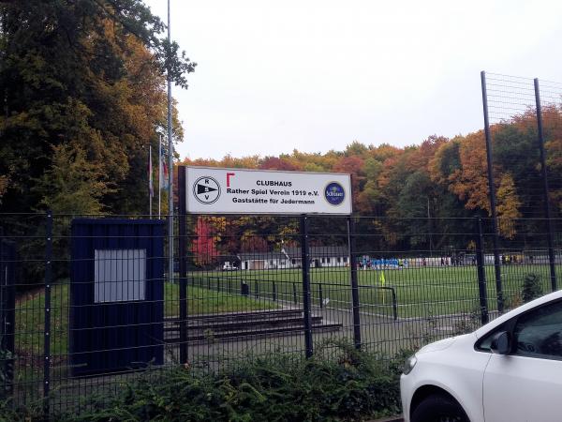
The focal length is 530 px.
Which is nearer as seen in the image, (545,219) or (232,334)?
(232,334)

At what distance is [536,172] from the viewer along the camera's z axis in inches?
587

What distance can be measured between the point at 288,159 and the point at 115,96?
170ft

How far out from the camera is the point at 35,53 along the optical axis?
25844mm

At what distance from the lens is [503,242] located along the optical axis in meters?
9.84

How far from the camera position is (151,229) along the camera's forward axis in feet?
28.1

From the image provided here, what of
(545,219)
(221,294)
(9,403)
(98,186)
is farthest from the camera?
(98,186)

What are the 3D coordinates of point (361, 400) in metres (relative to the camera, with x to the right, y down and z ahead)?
(0.96, 2.26, 6.36)

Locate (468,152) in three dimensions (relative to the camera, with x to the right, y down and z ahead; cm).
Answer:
(1988, -620, 5638)

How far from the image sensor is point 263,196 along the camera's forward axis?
7.00 meters

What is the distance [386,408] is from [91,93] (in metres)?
26.4

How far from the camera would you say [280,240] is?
7.01 m

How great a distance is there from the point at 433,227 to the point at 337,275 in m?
2.06

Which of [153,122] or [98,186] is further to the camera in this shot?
[153,122]

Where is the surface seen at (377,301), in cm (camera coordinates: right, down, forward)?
(134, 125, 739)

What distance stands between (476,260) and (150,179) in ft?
72.0

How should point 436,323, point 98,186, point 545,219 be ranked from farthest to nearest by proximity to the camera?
point 98,186
point 545,219
point 436,323

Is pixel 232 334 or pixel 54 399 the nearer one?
pixel 54 399

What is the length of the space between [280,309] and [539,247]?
514 centimetres

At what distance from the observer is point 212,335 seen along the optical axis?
6344mm

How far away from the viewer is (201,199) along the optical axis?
259 inches

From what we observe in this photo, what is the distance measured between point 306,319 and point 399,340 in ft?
5.60

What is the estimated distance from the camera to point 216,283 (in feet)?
21.1
